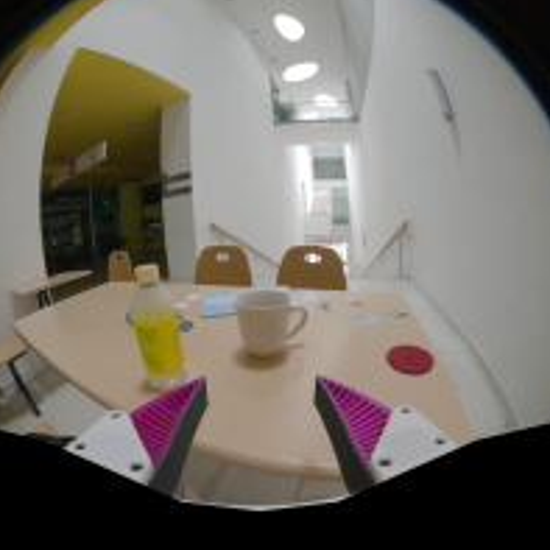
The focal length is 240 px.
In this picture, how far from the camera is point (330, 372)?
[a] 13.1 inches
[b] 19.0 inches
a
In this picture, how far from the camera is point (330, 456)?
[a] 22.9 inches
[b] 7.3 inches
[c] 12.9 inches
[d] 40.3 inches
b
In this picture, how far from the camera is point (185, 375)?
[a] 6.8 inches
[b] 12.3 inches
b
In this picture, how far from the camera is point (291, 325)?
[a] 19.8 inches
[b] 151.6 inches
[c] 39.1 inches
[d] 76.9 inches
a
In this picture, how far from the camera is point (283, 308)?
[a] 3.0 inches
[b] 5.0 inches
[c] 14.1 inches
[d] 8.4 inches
c
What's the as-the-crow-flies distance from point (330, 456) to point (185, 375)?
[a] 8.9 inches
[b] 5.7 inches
a
